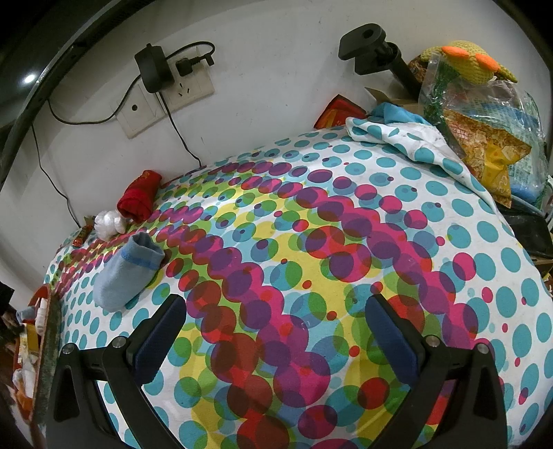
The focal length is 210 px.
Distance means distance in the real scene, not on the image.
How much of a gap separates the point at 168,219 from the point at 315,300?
0.747 ft

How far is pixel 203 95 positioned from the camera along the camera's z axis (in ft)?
0.844

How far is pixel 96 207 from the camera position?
0.354 metres

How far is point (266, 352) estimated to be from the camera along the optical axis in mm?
119

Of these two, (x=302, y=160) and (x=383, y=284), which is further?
(x=302, y=160)

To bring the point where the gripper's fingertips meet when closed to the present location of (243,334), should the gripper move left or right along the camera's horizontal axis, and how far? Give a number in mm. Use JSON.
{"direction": "left", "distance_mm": 23}

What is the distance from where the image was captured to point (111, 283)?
0.155 meters

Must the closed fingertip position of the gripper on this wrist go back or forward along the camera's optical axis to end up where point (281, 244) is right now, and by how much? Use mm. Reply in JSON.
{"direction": "forward", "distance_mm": 48}

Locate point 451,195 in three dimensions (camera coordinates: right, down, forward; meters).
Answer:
(0.171, -0.038, 0.151)

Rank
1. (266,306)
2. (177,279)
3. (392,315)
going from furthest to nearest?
(177,279) > (266,306) > (392,315)

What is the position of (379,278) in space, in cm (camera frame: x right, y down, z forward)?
(6.9, 3.0, 12.9)

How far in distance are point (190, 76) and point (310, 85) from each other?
18.1cm

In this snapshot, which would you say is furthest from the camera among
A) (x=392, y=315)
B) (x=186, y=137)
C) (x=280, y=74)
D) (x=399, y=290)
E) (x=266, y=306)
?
(x=186, y=137)

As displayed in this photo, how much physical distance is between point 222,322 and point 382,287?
11.4cm

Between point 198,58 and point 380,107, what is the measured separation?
28.4 cm

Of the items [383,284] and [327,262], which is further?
[327,262]

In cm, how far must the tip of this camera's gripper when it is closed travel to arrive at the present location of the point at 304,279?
2.7

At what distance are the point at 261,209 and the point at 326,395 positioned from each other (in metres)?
0.176

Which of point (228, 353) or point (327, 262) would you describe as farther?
point (327, 262)

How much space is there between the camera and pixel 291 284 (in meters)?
0.148

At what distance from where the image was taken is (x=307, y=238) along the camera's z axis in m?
0.172

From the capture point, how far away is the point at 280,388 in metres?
0.100

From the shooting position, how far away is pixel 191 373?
0.118 metres

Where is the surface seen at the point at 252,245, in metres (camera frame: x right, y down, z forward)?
(-0.021, 0.010, 0.186)

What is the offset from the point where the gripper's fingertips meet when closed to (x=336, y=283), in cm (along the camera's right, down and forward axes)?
(4.0, -0.3, 0.8)

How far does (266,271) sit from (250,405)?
0.326 ft

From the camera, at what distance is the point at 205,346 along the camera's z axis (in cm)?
13.1
